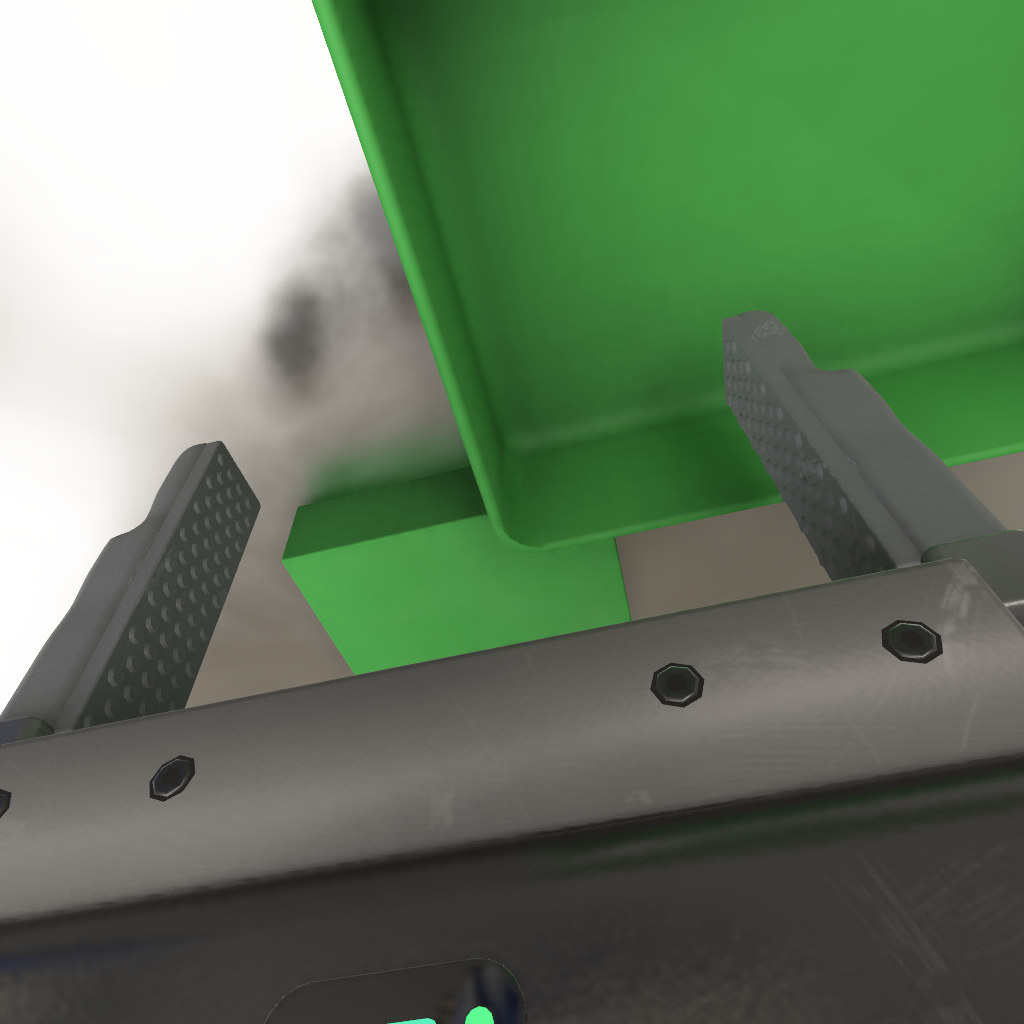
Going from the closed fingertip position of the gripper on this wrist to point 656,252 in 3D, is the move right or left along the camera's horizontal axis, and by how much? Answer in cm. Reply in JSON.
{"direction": "right", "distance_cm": 4.2}

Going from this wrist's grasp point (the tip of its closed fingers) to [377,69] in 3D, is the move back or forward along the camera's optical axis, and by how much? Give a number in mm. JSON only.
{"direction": "back", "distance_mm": 36}

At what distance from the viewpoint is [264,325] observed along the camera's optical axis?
0.168m

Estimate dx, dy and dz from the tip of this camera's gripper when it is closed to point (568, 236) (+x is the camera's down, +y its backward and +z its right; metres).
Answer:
(-0.042, -0.003, 0.022)

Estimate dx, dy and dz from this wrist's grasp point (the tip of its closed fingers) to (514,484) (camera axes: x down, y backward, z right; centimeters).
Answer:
(1.4, -2.3, 0.9)

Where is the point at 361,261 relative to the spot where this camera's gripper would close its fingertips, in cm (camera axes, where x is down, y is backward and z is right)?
(-3.8, -0.7, -2.7)

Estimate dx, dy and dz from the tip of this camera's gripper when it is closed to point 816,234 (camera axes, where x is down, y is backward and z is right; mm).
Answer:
(-44, -5, 79)

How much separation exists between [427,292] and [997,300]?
0.147 m

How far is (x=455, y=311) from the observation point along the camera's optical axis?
0.150 meters

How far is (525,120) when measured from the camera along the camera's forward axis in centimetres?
14.0

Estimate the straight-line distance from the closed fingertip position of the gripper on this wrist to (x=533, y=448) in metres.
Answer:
0.038

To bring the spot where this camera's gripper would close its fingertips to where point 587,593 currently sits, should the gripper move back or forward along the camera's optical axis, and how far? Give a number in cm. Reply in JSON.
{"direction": "forward", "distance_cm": 4.7}

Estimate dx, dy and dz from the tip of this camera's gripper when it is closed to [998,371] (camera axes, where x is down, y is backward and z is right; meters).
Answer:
(-0.014, -0.015, 0.128)

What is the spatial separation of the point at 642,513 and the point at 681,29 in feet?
0.320

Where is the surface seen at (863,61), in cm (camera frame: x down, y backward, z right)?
(-9.1, -13.7, 7.1)

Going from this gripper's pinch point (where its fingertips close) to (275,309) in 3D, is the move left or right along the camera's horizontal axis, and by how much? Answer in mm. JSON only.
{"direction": "left", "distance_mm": 49}

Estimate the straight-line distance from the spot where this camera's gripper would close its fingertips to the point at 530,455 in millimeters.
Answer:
38

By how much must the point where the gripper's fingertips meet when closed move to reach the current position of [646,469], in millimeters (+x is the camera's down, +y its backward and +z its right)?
(10, -18, 42)

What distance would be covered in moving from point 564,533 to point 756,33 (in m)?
0.108

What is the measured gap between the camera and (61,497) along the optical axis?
198mm
